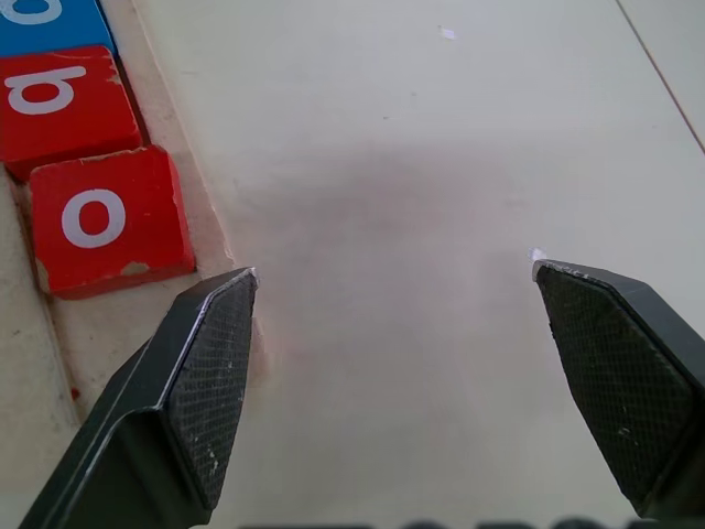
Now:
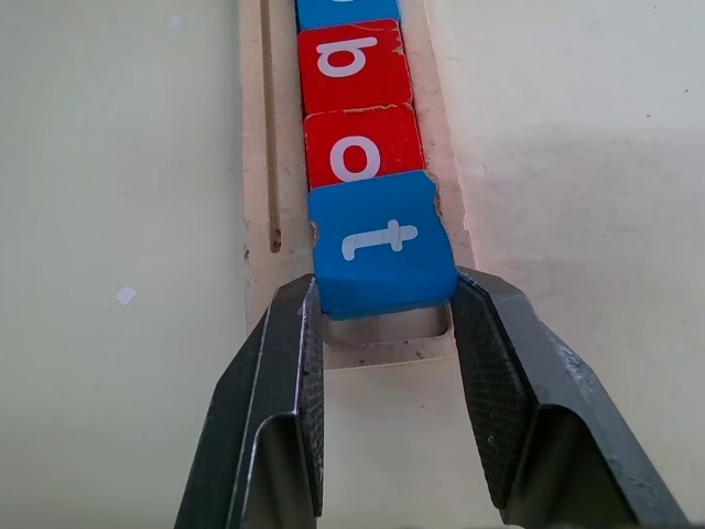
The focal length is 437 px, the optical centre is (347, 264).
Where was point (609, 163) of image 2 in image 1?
[357, 166]
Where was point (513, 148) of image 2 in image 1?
[263, 160]
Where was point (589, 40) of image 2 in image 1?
[325, 52]
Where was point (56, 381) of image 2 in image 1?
out of view
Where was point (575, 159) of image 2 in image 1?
[325, 165]
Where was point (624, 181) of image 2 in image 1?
[372, 182]
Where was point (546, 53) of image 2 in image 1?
[286, 65]
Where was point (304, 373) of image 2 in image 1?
on the gripper
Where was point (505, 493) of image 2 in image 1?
on the gripper
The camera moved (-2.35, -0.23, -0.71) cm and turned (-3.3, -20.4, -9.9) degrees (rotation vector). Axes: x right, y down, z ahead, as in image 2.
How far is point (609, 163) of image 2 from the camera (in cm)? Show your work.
Match in image 1: (357, 166)
Lens distortion: small
Corrected for the turn = (357, 166) rotated by (3.3, 20.4, 9.9) degrees = (543, 148)
Shift in x = 543 - 609 = -66 px
Pixels from centre = 543 - 347 = 196 px
Depth = (focal length × move right - pixels from centre × move ahead) / shift = (437 × (-2.35) - 196 × (-0.71)) / (-66) = (-1026.95 - (-139.16)) / (-66) = -887.79 / (-66) = 13.5 cm
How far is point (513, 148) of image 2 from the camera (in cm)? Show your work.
Match in image 1: (263, 160)
Lens distortion: small
Corrected for the turn = (263, 160) rotated by (3.3, 20.4, 9.9) degrees = (441, 133)
Shift in x = 441 - 513 = -72 px
Pixels from centre = 441 - 347 = 94 px
Depth = (focal length × move right - pixels from centre × move ahead) / shift = (437 × (-2.35) - 94 × (-0.71)) / (-72) = (-1026.95 - (-66.74)) / (-72) = -960.21 / (-72) = 13.3 cm
